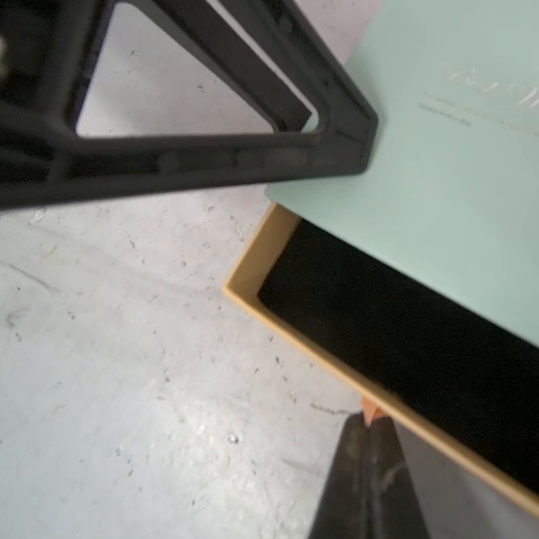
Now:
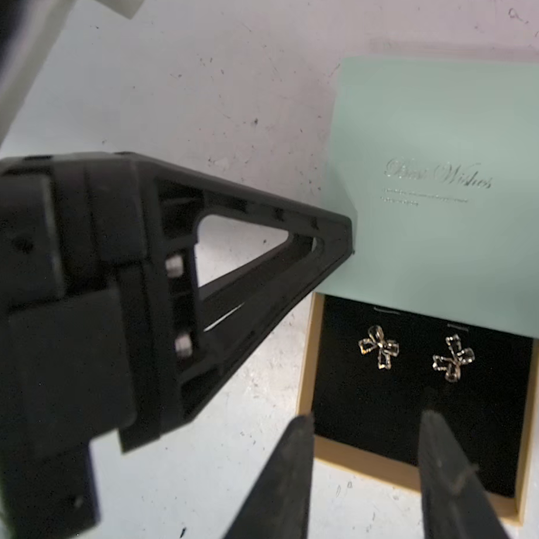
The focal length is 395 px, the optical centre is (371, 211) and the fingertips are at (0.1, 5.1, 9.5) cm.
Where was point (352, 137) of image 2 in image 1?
[401, 23]
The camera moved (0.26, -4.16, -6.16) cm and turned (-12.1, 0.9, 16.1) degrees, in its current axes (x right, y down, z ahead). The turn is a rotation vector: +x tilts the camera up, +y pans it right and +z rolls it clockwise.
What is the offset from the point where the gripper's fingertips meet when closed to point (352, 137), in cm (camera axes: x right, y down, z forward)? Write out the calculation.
Same point in image 1: (401, 23)
Lens distortion: small
With the camera's turn undone = (401, 23) rotated by (12.1, -0.9, -16.1) degrees = (325, -92)
Disparity in y = -92 − 137 = -229 px
Pixels from centre = -92 − 211 = -303 px
Depth = (focal length × move down − pixels from centre × move ahead) ÷ disparity = (395 × (-4.16) − (-303) × (-6.16)) ÷ (-229) = (-1643.2 − 1866.48) ÷ (-229) = -3509.68 ÷ (-229) = 15.3 cm
Right of the camera ≈ -0.7 cm
Down from the camera ≈ -2.7 cm
Offset = (right, down, depth) − fingertips = (-0.7, -2.7, 15.3) − (0.1, 5.1, 9.5) = (-0.8, -7.8, 5.8) cm
If I closed now, would that point be between the fingertips? no
